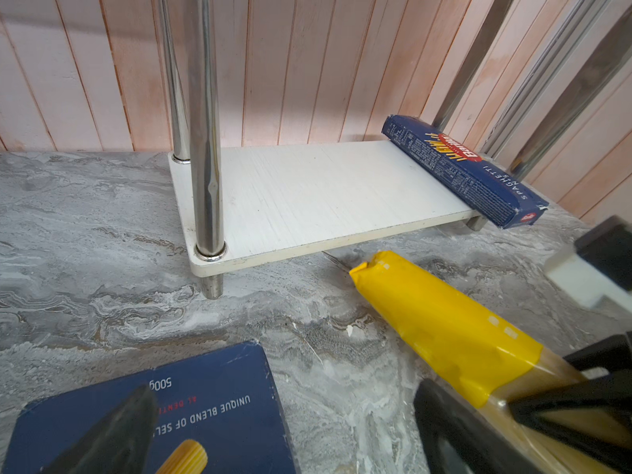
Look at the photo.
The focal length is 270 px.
- camera range to point (306, 292): 31.6 centimetres
- range to point (438, 206): 39.7 centimetres
- point (305, 154) observed depth: 41.6 centimetres
